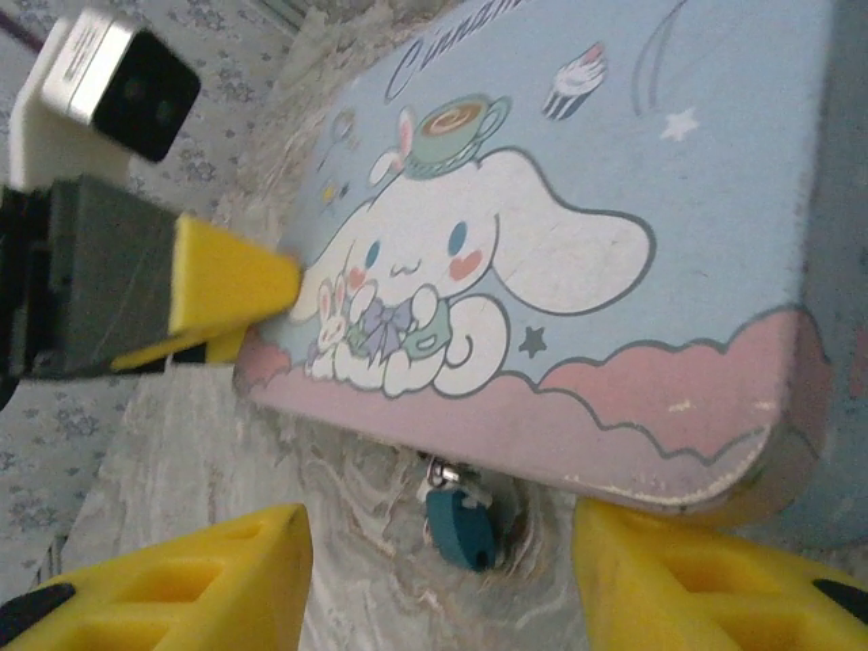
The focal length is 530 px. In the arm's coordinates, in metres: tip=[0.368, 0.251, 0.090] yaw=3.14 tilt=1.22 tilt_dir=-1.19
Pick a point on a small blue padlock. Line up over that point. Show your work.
Small blue padlock: at (461, 526)
Going straight down, the gripper lands at: (441, 526)
Error right in the picture ~ -0.043 m (as if seen from straight overhead; perspective puts the point's pixel right of the landing spot)
Error up in the picture ~ 0.017 m
Picture right, in the arm's axes = (cos(yaw), sin(yaw)) = (cos(3.14), sin(3.14)) = (-1.000, 0.002)
Picture up, in the arm's axes = (-sin(yaw), cos(yaw)) = (-0.002, -1.000)
Move = error right * picture right + error up * picture up = -0.043 * (-1.000, 0.002) + 0.017 * (-0.002, -1.000) = (0.043, -0.017) m
Goal = tip + move = (0.368, 0.251) + (0.043, -0.017) = (0.411, 0.234) m
Length of the move = sqrt(0.043**2 + (-0.017)**2) = 0.046 m
Lined up before the move (within 0.02 m)? 0.046 >= 0.02, so no
